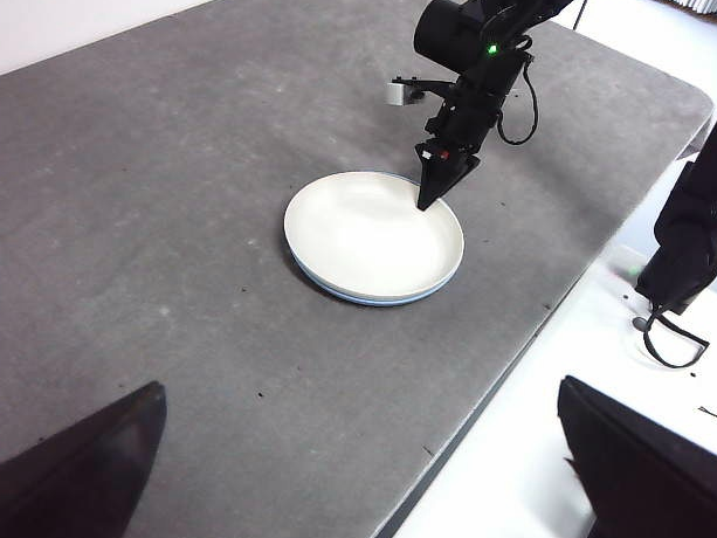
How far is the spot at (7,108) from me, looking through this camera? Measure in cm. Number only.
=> 71.2
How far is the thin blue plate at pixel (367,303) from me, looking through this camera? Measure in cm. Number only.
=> 55.7
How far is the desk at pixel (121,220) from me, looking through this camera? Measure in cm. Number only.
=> 60.7
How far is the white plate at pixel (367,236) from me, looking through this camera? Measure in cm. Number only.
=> 61.2
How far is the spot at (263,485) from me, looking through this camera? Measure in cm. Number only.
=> 43.8
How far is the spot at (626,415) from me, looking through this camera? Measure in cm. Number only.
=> 10.0
